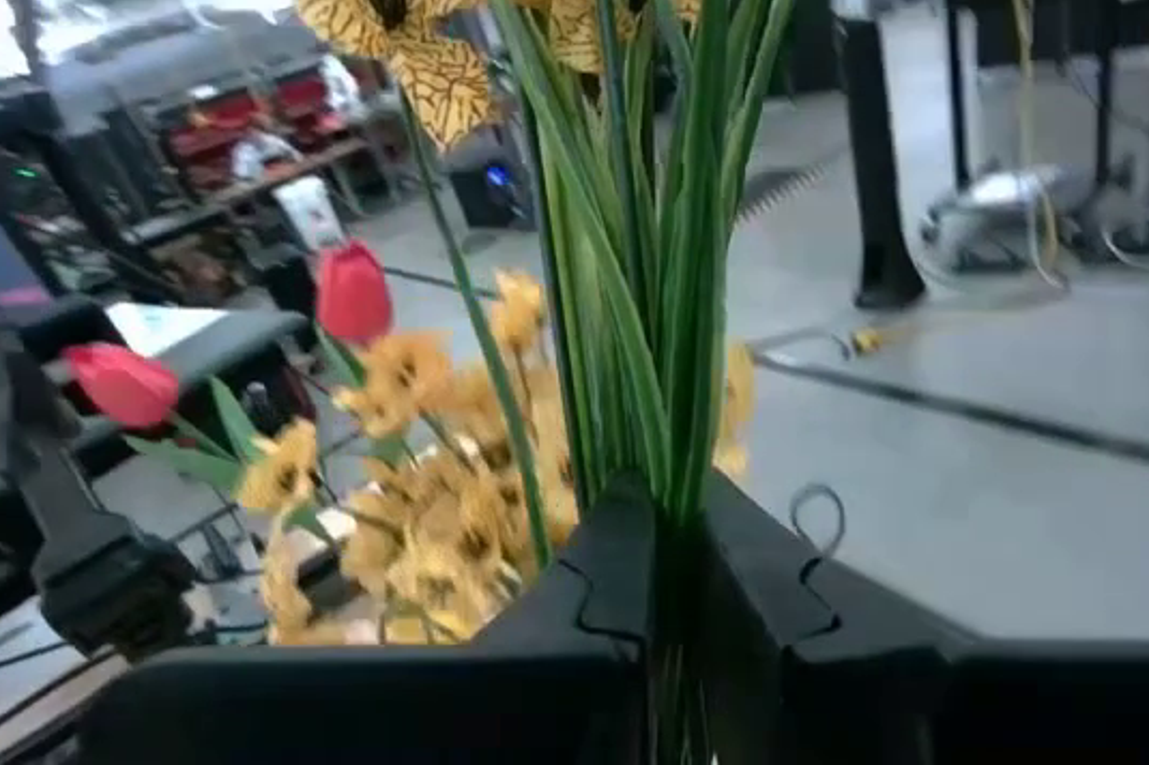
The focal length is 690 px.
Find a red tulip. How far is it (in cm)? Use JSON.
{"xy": [129, 385], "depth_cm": 36.3}
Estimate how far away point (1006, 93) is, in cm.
275.8
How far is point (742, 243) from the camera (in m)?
3.621
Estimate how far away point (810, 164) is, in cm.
443.4
